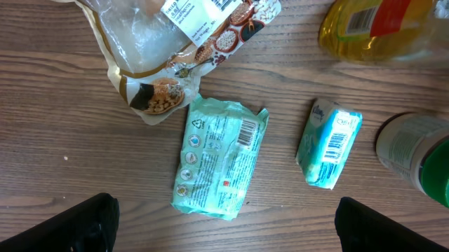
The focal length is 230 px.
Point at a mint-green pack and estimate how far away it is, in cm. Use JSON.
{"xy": [225, 129], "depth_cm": 21.7}
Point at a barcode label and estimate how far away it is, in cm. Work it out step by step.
Location: (250, 126)
Edges: (244, 145), (251, 121)
Size in pixels = √((251 - 244)² + (145 - 121)²) = 25 px
True size ≈ 2.4 cm
Depth = focal length × true size / size in pixels = 230 × 2.4 / 25 = 22.1 cm
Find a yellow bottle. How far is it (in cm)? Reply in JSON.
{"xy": [382, 31], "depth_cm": 13.2}
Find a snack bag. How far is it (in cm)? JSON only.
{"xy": [167, 39], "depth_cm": 17.9}
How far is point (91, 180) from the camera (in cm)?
25.6
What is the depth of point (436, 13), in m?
0.10
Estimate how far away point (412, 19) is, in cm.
11.2
